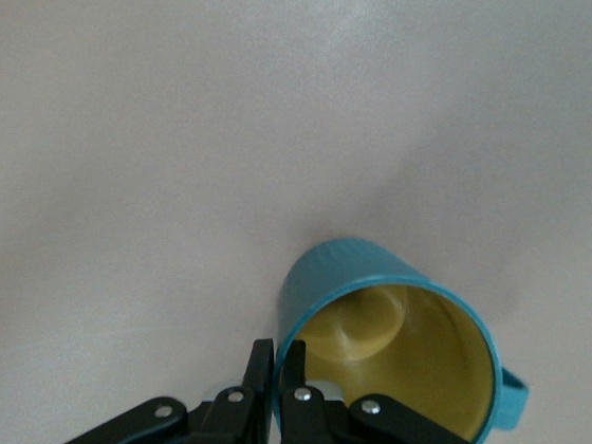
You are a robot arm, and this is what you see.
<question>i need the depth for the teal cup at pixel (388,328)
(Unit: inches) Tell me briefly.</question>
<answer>Looks like 8.6 in.</answer>
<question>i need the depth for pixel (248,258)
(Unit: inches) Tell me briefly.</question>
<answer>Looks like 9.1 in.</answer>
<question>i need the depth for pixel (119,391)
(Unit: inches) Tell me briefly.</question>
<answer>Looks like 9.8 in.</answer>
